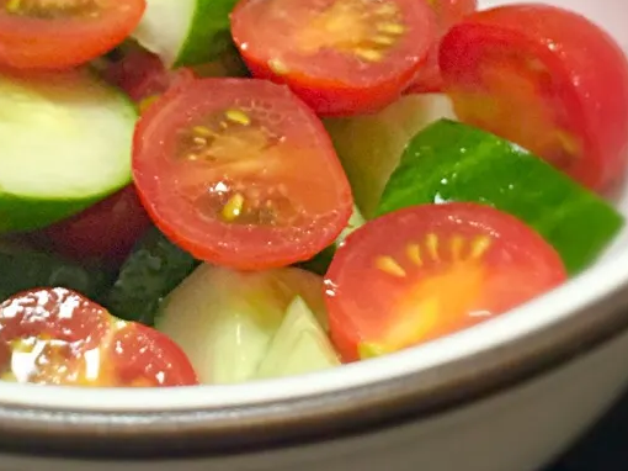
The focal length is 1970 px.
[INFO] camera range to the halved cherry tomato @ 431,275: 20.8 cm
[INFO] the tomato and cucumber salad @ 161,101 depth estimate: 22.7 cm
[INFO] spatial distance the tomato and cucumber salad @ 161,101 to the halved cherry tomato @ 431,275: 3.9 cm
